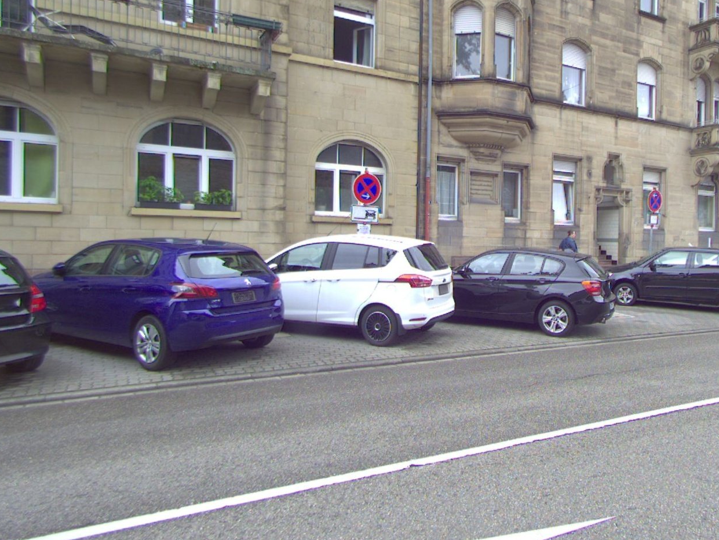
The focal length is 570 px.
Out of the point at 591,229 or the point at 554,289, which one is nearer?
the point at 554,289

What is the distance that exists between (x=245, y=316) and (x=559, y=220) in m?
13.2

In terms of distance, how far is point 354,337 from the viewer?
28.9 ft

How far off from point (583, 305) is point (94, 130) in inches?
390

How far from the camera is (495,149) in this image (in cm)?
1615

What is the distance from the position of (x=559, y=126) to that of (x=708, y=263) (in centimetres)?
615

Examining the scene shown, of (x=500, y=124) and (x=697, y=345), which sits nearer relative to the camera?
(x=697, y=345)

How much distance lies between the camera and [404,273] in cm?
826

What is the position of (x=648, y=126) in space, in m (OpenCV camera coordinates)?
(10.22, -4.89, 18.84)

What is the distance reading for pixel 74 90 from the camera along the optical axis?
11.9 metres

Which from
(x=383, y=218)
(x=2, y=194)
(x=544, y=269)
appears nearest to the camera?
(x=544, y=269)

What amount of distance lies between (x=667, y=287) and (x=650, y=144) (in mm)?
8230

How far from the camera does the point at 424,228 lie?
1543cm

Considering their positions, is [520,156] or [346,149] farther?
[346,149]

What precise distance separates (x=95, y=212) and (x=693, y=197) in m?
19.5

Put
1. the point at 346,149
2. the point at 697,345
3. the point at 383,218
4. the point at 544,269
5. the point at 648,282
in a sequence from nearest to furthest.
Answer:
the point at 697,345 < the point at 544,269 < the point at 648,282 < the point at 383,218 < the point at 346,149

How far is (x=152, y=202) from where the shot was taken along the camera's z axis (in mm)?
12537

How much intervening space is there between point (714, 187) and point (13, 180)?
73.5ft

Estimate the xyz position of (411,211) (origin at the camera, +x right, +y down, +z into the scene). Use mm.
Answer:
(1407, -1513, 15336)

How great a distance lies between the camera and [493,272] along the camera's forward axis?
32.7 ft

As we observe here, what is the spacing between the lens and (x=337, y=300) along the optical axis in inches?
347

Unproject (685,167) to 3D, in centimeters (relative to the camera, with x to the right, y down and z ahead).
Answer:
(1221, -366, 1979)

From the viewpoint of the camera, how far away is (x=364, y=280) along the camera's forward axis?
339 inches
